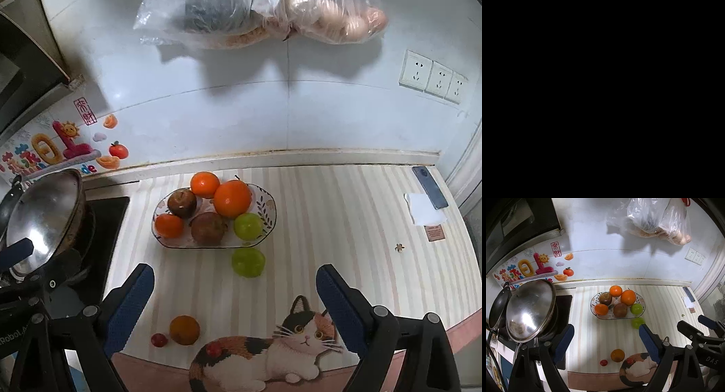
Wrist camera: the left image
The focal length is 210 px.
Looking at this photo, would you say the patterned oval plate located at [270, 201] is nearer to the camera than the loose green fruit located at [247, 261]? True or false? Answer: false
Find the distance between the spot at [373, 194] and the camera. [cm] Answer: 46.8 centimetres
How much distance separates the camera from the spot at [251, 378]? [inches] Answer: 10.6 inches
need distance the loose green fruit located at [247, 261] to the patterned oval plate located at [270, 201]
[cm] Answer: 15.1 centimetres
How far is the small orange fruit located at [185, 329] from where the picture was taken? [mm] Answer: 294 millimetres
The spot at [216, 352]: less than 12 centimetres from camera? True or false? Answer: false
